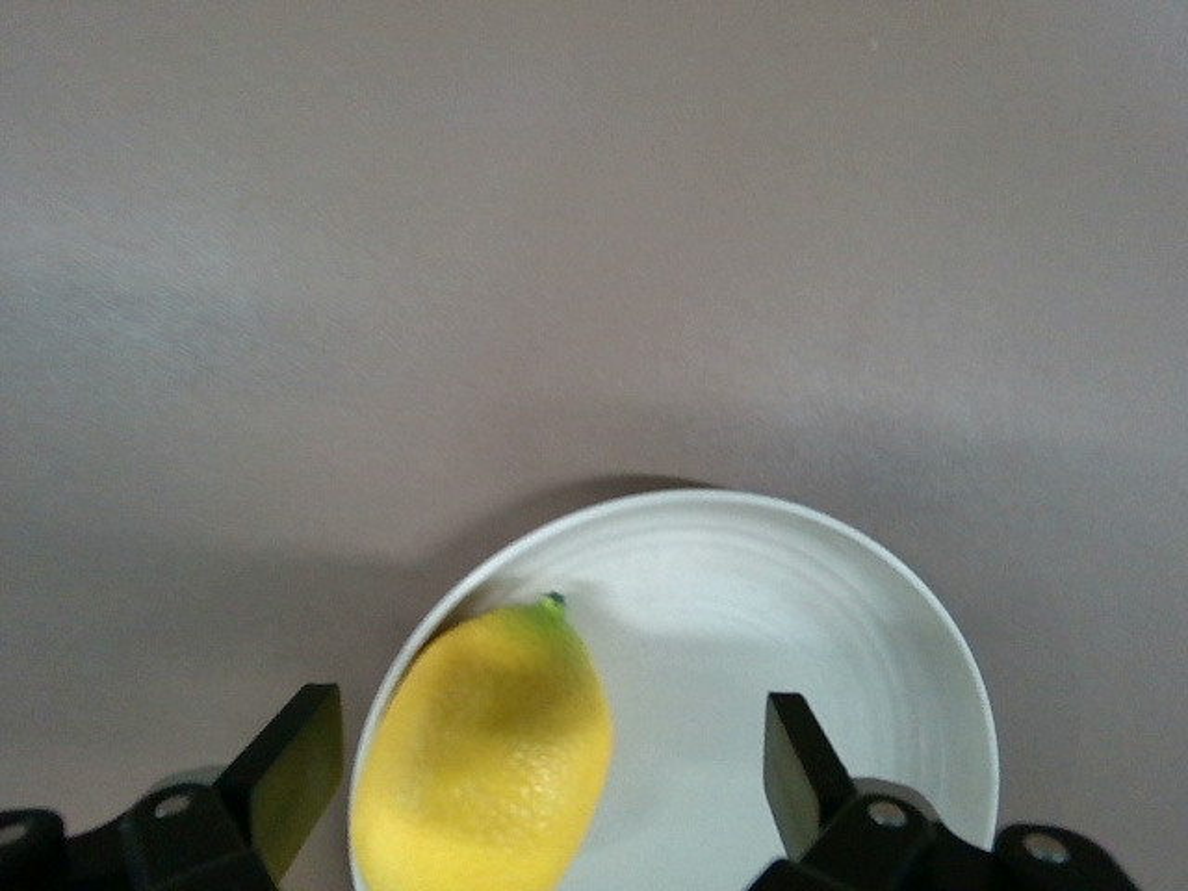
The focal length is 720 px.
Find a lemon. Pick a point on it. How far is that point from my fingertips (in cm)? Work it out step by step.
Where the fingertips would meet: pixel (554, 725), depth: about 16.4 cm
Lemon: pixel (487, 752), depth: about 17.4 cm
Forward = object depth - fingertip depth = 17.4 - 16.4 = 1.0 cm
Right of the fingertips: about -1.7 cm
Down from the fingertips: about 1.0 cm
Distance = sqrt(forward^2 + right^2 + down^2) = sqrt(1.0^2 + (-1.7)^2 + 1.0^2) = 2.2 cm
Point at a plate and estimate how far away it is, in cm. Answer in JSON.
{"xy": [875, 650], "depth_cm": 23.5}
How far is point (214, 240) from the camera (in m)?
0.211
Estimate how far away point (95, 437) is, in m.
0.212
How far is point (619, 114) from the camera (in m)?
0.222
